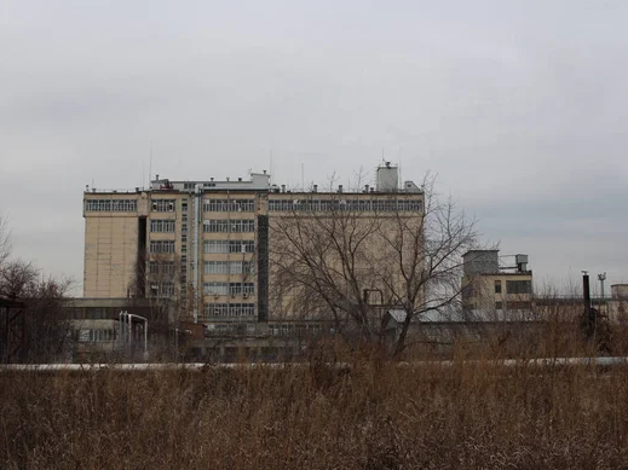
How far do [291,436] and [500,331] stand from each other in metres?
8.82

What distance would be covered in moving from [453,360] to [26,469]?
627cm

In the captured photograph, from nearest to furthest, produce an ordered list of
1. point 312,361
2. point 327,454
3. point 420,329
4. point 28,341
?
point 327,454 < point 312,361 < point 420,329 < point 28,341

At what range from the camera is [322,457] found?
635 centimetres

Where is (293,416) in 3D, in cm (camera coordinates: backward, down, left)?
(-764, 205, 23)

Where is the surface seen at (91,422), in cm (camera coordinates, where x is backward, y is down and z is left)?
(-795, 222, 263)

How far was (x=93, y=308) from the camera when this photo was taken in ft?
254

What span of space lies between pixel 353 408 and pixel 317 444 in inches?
84.1

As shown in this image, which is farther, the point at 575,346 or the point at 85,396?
the point at 575,346

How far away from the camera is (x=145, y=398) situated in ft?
27.9

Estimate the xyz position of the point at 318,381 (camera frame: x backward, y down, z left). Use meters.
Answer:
(-9.99, 2.16, -0.07)

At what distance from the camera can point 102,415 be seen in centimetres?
812

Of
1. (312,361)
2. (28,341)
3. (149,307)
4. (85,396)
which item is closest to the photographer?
(85,396)

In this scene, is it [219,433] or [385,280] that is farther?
[385,280]

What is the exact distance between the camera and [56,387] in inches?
368

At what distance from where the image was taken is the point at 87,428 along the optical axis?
754 centimetres

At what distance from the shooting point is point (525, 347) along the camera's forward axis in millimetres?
10804

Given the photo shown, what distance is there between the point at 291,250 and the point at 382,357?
15.2m

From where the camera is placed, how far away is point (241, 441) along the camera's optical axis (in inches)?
254

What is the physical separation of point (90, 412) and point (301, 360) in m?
3.55

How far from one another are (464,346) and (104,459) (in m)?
6.60

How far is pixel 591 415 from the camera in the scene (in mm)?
7830

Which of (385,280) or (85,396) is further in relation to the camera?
(385,280)
